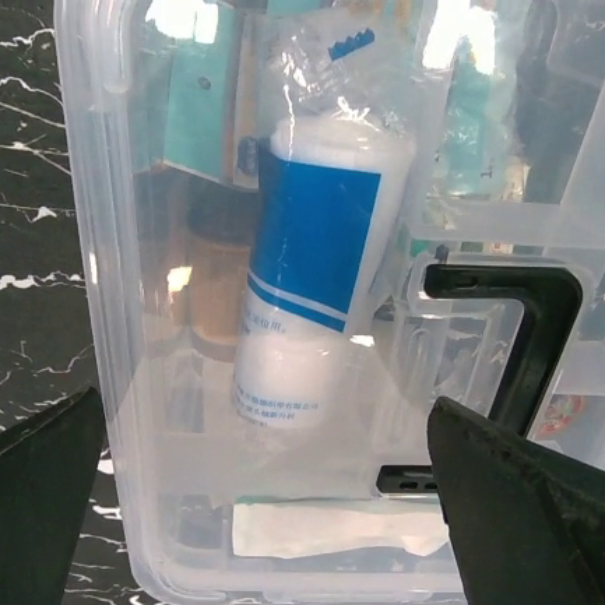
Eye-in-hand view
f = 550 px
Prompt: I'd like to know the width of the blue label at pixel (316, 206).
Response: 2.4 centimetres

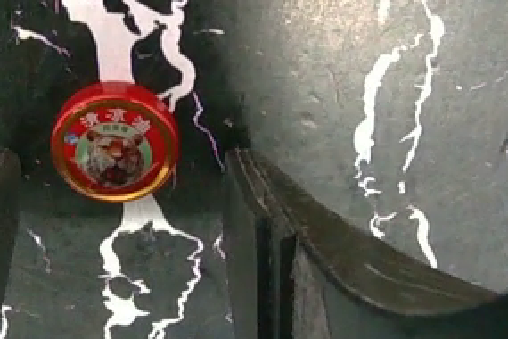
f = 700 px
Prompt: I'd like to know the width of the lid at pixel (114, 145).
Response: 2.5 centimetres

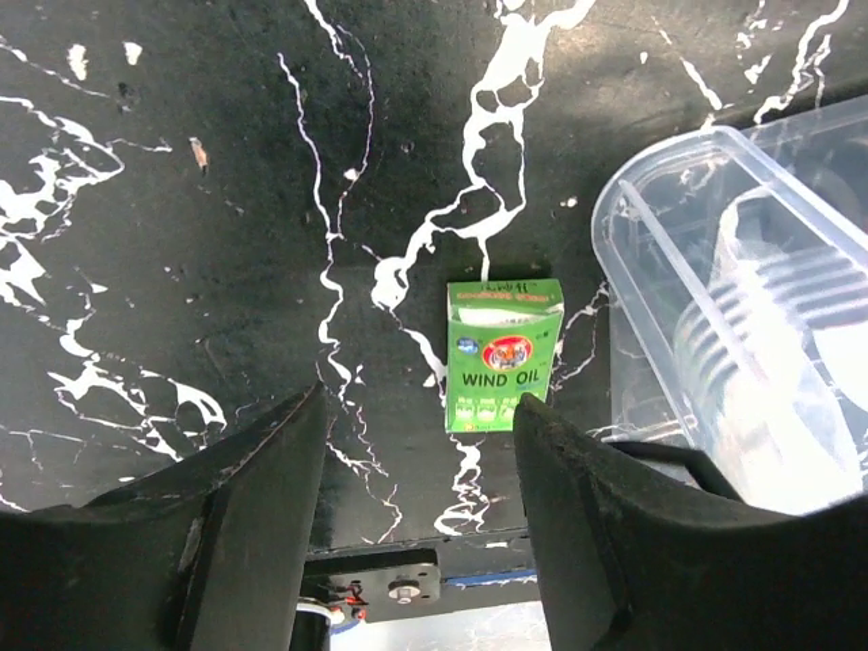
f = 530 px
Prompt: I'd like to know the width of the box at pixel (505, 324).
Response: 3.2 centimetres

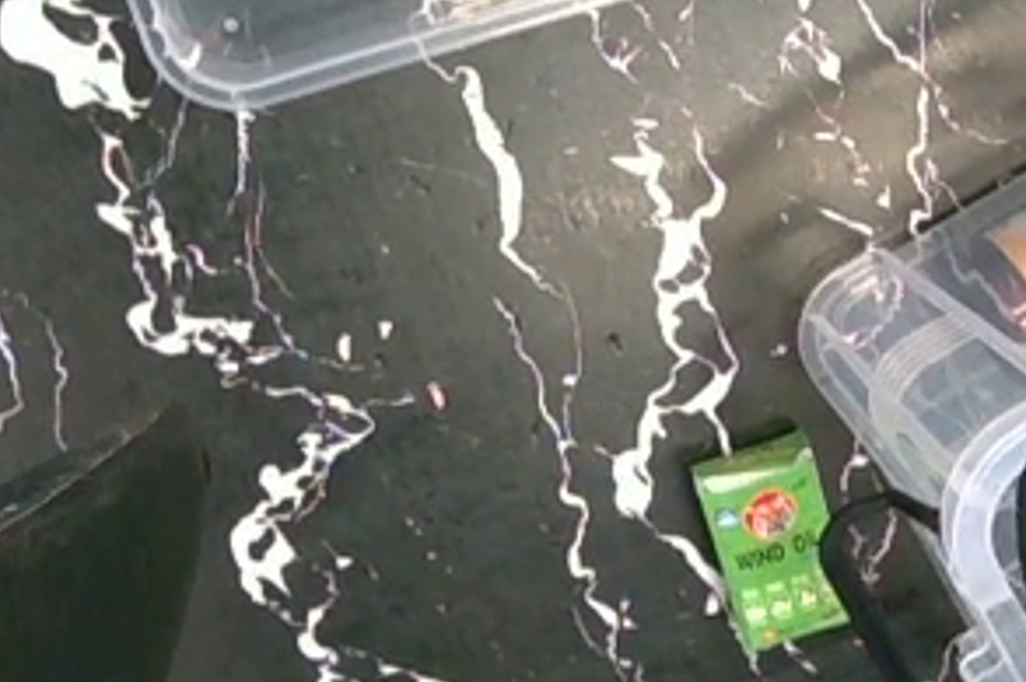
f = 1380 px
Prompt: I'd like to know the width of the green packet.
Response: 3.1 centimetres

